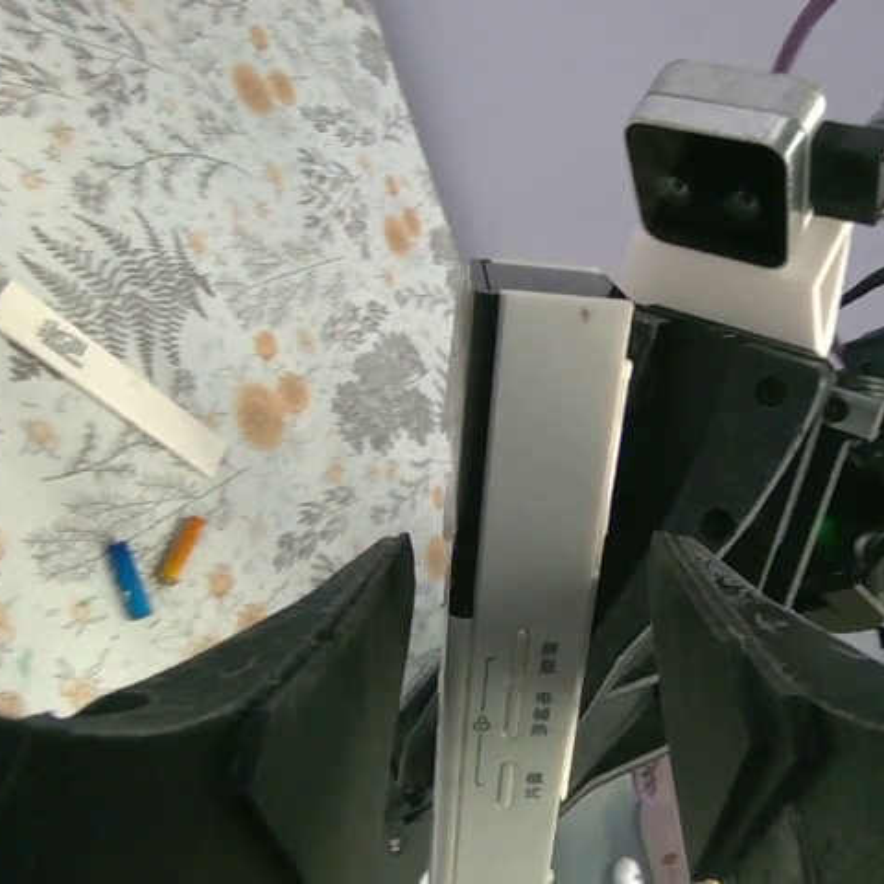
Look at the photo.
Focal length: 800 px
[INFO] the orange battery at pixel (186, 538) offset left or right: left: 0.21 m
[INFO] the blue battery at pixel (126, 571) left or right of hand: left
